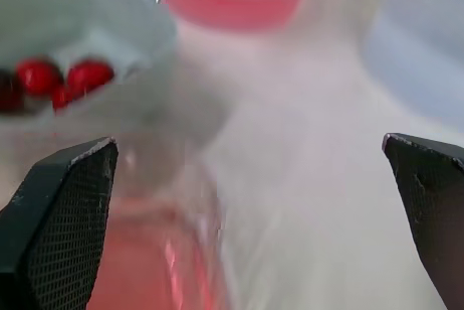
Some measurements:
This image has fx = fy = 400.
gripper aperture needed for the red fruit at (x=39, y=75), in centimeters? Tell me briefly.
Looks like 2.8 centimetres.
